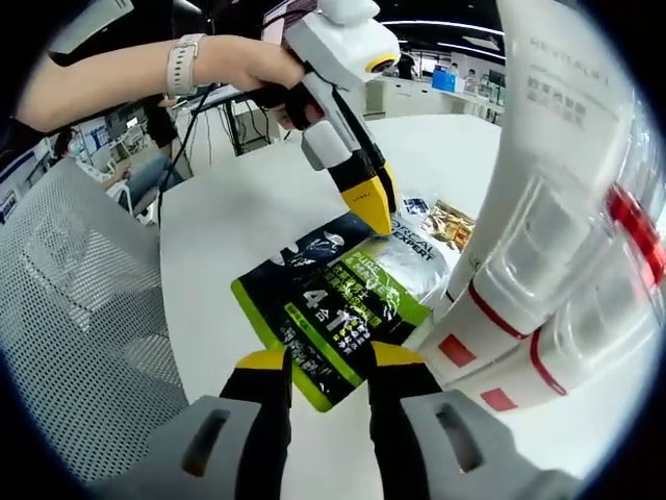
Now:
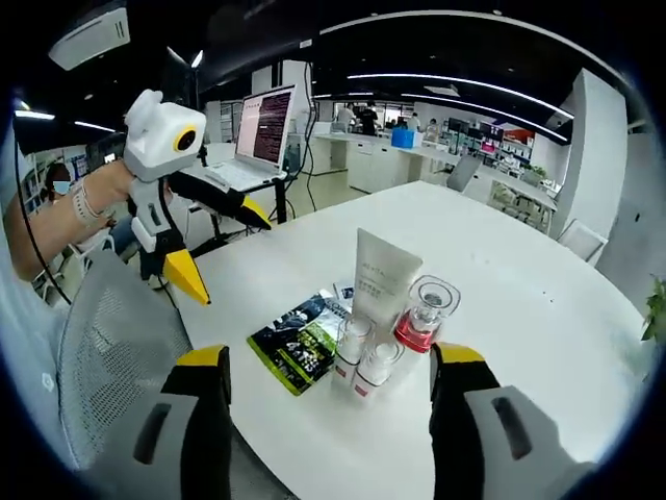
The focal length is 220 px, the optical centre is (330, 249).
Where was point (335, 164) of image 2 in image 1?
[371, 106]
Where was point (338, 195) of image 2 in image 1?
hidden
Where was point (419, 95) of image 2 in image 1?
[457, 45]
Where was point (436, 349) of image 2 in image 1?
on the gripper
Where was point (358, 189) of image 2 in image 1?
hidden
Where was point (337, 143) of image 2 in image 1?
[373, 84]
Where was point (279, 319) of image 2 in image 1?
[292, 246]
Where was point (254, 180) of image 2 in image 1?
hidden
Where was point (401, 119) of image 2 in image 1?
[438, 67]
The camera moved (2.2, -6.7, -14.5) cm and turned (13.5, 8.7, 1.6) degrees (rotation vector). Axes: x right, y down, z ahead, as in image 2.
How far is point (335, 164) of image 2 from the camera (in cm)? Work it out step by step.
Match in image 1: (371, 106)
Lens distortion: too large to triangulate
Estimated depth: about 363.3 cm
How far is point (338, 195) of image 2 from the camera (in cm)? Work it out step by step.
Match in image 1: hidden, so can't triangulate
Estimated depth: about 290.6 cm
